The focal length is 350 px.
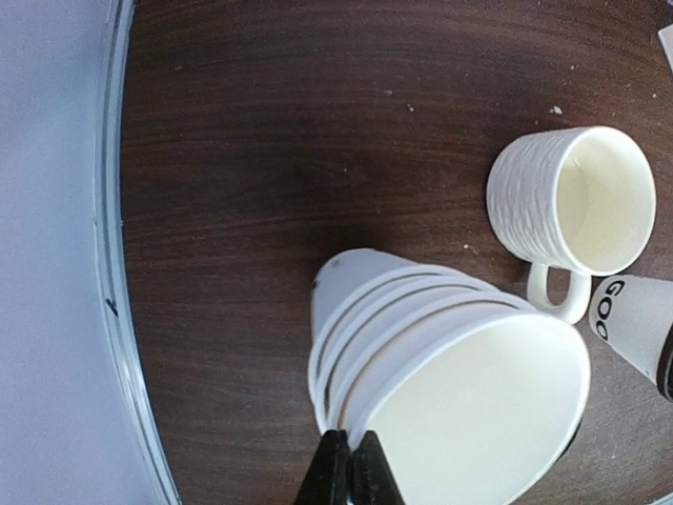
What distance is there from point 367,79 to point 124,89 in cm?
20.0

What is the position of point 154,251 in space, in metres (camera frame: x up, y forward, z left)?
(0.009, 0.255, 0.154)

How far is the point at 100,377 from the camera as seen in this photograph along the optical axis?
282mm

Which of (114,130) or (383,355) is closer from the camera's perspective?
(383,355)

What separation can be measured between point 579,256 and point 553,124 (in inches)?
4.29

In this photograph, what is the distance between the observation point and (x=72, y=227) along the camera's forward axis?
25.2 cm

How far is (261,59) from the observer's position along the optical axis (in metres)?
0.231

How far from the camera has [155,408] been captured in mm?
280

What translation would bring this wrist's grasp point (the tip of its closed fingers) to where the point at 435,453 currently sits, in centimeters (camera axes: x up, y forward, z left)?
(-2.2, 2.9, -3.4)

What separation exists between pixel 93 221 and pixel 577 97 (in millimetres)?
457

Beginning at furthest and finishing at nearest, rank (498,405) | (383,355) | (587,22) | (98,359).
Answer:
1. (98,359)
2. (587,22)
3. (498,405)
4. (383,355)

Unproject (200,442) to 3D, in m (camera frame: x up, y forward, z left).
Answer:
(-0.170, 0.286, 0.138)

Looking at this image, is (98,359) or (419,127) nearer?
(419,127)

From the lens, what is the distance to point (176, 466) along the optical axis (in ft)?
0.958

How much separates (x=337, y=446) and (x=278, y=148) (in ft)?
0.699

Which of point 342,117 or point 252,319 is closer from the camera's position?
point 342,117

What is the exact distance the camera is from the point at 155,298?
0.262 metres

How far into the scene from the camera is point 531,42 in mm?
228

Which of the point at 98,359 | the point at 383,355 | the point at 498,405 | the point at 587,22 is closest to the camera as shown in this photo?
the point at 383,355

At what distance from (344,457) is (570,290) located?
0.185m

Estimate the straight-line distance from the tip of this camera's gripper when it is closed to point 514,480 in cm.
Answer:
7.1

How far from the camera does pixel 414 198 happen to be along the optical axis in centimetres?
25.1

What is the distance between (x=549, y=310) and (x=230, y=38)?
31.2 centimetres

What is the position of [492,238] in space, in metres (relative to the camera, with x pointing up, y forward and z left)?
(0.019, 0.256, -0.113)

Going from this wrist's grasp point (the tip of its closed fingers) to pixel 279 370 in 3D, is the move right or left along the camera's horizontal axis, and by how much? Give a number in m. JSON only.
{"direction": "left", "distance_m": 0.055}

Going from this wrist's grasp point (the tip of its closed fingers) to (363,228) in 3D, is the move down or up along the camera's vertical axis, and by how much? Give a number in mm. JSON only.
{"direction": "up", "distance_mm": 78}

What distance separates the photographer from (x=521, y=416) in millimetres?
118
